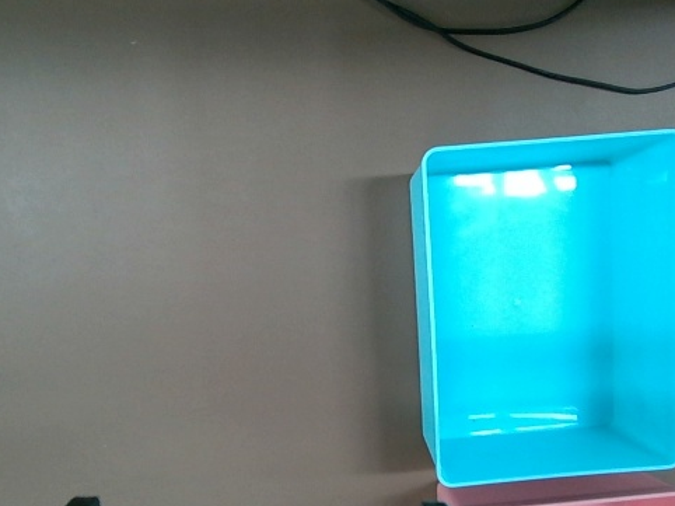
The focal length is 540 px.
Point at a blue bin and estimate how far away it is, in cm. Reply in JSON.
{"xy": [551, 240], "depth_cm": 59.0}
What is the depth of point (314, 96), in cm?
56.7
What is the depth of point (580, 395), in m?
0.61
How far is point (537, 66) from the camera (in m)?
0.56
